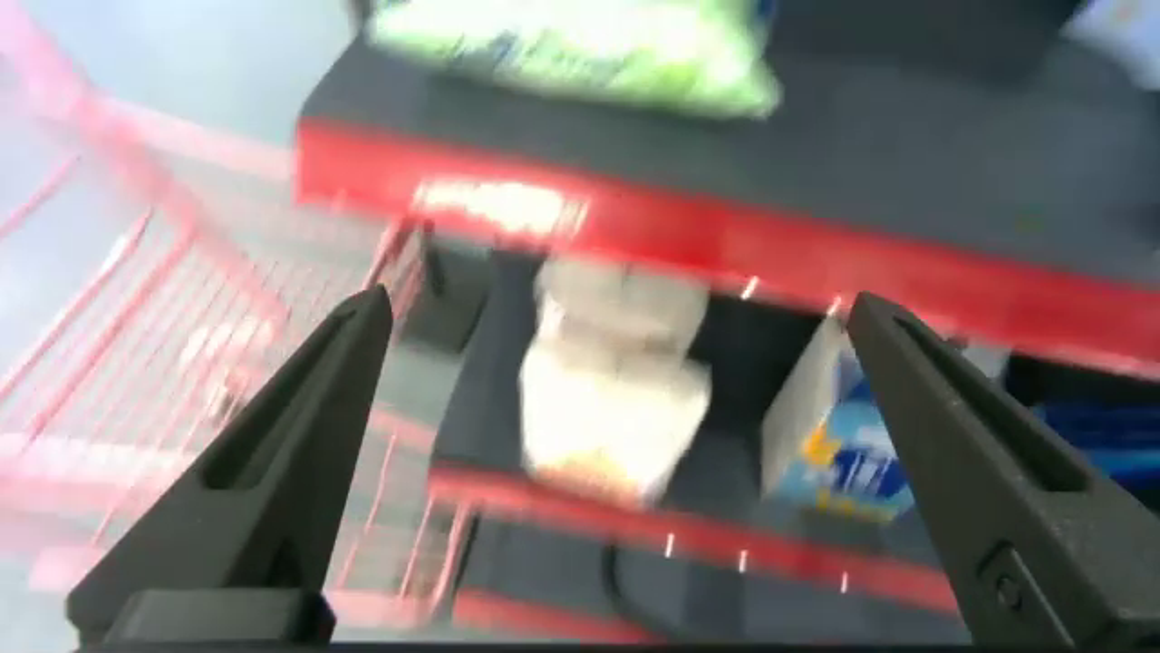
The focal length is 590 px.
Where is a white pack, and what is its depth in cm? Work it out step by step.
Position in the image: (613, 401)
Edges: (523, 399), (690, 441)
Size in the image = √((690 − 523)² + (441 − 399)²) = 172 px
True size ≈ 15.0 cm
Depth = focal length × true size ÷ size in the image = 590 × 15.0 ÷ 172 = 51.5 cm
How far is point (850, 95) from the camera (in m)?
0.323
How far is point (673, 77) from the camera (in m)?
0.279
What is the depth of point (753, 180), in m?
0.281
